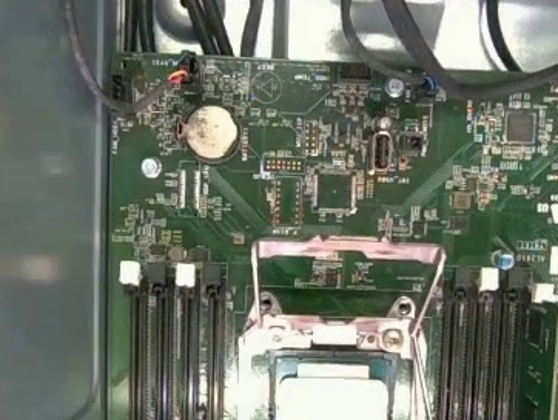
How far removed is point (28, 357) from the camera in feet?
0.609

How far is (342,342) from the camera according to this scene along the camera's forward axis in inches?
9.51

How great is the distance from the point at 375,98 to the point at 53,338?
0.150 meters

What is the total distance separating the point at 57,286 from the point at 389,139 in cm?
13.0

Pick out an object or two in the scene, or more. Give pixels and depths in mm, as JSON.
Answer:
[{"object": "cpu", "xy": [332, 417], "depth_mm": 239}]

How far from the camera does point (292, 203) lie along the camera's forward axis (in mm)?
249

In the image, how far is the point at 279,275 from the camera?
0.248 metres

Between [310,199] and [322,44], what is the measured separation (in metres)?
0.067

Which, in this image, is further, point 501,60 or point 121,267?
point 501,60

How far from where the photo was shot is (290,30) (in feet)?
0.866

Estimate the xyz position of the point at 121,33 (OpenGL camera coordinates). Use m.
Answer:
(-0.066, 0.073, -0.268)

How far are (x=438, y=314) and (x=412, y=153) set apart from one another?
67 millimetres

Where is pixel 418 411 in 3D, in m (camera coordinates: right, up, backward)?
(0.058, -0.084, -0.245)

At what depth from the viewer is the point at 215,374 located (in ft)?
0.812

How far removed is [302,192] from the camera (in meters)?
0.248

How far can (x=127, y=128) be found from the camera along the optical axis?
0.251 meters
